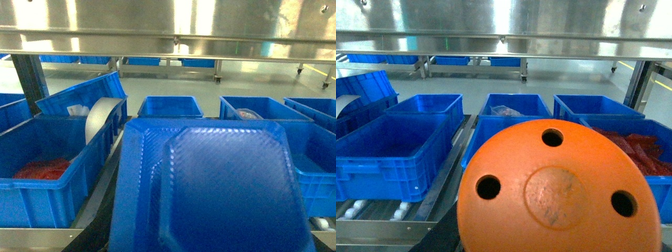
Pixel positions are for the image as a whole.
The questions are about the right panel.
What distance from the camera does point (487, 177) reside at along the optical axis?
0.257 ft

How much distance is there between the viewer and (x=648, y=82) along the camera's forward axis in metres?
1.15

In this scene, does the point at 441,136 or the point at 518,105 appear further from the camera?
the point at 518,105

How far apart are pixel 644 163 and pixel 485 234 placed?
2.970 feet

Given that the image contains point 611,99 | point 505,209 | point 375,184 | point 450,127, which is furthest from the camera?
point 611,99

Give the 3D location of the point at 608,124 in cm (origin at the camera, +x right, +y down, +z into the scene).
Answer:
(47.1, -3.2, 98.2)

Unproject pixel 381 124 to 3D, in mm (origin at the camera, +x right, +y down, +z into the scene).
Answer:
(-576, -30, 962)

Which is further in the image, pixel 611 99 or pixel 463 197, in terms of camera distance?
pixel 611 99

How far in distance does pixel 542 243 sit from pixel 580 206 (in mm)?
17

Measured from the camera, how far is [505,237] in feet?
0.22

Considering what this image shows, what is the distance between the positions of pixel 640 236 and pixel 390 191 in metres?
0.74

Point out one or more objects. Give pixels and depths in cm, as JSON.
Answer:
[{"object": "orange cap", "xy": [559, 194], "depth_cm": 7.1}]

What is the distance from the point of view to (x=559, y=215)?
6.9cm

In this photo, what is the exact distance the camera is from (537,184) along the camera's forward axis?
74mm

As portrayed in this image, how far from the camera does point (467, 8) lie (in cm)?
29.3

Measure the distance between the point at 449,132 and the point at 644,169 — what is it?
2.657ft

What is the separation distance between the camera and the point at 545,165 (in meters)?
0.08

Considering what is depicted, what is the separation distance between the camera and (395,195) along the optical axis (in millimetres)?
668
